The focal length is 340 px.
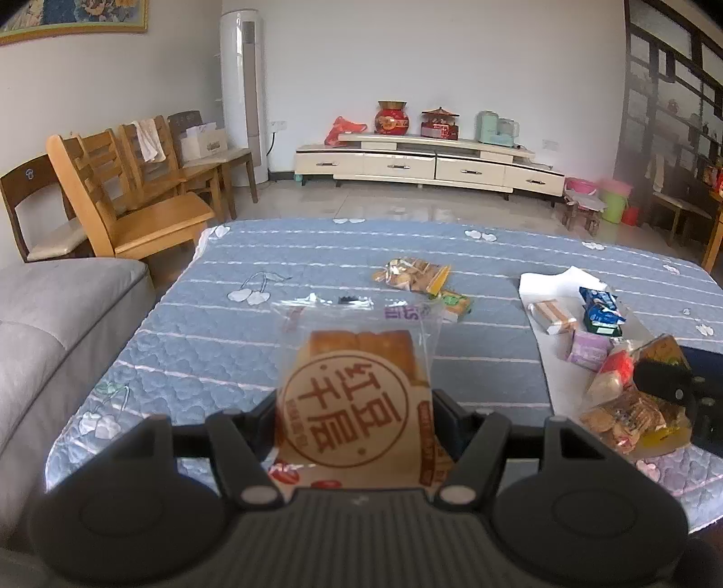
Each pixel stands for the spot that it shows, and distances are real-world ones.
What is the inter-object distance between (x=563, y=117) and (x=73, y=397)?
10.925 feet

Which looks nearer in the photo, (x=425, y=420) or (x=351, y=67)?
(x=425, y=420)

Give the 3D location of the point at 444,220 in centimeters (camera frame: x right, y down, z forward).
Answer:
(53.2, -62.8, 203.6)

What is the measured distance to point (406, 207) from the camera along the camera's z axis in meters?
2.210

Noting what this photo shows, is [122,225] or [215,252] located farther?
[122,225]

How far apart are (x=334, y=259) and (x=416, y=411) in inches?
18.18

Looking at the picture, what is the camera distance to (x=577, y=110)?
1.994 m

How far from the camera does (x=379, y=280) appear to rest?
0.447 metres

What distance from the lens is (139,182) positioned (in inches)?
59.12

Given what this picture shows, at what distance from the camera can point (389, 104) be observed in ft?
7.329

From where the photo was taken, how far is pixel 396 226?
0.650 meters

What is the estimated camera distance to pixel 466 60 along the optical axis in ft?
6.441

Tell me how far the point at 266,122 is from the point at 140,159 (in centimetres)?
127.0

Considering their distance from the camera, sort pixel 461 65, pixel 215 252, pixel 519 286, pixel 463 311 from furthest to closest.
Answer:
pixel 461 65 → pixel 215 252 → pixel 519 286 → pixel 463 311

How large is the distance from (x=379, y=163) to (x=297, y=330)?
2.589 m

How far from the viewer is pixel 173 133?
169.1 cm

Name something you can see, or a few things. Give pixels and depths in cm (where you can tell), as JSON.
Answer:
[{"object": "cabinet", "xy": [429, 165], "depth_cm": 237.7}, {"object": "white sheet", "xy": [542, 283], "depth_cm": 45.6}, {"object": "quilted table", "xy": [226, 326], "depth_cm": 40.7}, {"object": "small packet", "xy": [454, 303], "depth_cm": 41.8}, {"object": "bread packet", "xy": [355, 398], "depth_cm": 10.6}, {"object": "sofa", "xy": [50, 317]}]

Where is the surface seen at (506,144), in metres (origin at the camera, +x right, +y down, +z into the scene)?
(1.180, -1.411, 2.281)
